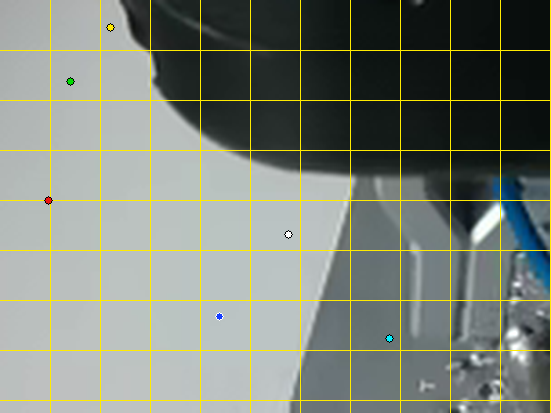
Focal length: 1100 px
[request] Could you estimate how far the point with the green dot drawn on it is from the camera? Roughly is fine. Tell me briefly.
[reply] The depth is 551 mm.
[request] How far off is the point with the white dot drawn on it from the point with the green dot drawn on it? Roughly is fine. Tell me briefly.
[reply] Close to 165 mm.
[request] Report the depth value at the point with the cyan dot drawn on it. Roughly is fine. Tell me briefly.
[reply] I'd say 396 mm.
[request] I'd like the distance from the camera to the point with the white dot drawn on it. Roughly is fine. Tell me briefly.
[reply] It's 443 mm away.
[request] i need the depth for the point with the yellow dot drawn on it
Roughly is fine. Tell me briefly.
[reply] The point with the yellow dot drawn on it sits about 572 mm away.
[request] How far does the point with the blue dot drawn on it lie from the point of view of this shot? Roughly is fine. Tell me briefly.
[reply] Close to 429 mm.
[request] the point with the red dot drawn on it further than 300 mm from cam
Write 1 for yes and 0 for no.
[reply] 1
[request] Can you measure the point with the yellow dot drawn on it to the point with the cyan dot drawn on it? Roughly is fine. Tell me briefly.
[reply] Roughly 255 mm.
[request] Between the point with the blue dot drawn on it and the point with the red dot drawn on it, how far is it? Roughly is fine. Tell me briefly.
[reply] They're about 114 mm apart.
